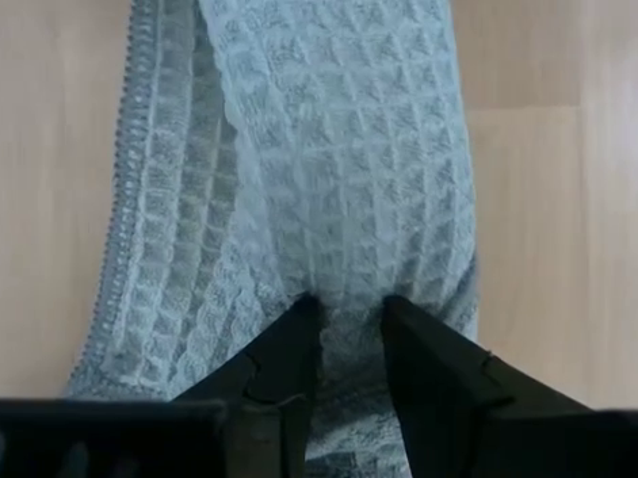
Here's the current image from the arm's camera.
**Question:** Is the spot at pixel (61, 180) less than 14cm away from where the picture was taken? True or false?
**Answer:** True

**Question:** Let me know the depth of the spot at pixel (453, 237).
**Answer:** Around 10.1cm

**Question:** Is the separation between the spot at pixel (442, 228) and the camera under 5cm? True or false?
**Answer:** False

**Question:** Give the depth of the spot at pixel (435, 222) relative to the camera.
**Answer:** Around 9.9cm

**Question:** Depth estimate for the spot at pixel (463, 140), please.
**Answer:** Around 9.8cm

